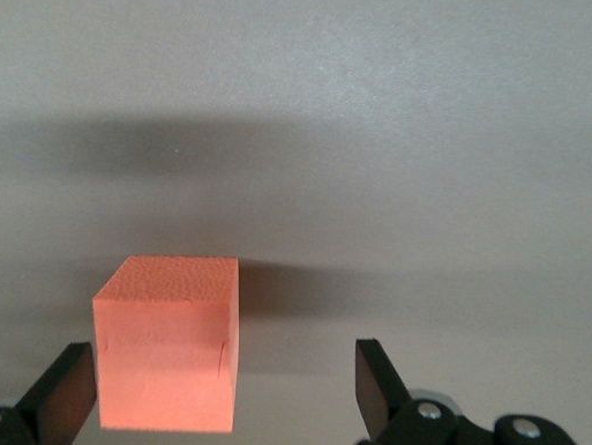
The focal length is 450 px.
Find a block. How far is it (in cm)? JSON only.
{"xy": [165, 311], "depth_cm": 16.4}
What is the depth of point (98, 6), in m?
0.207
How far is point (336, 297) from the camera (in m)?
0.228
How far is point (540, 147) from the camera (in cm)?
21.2
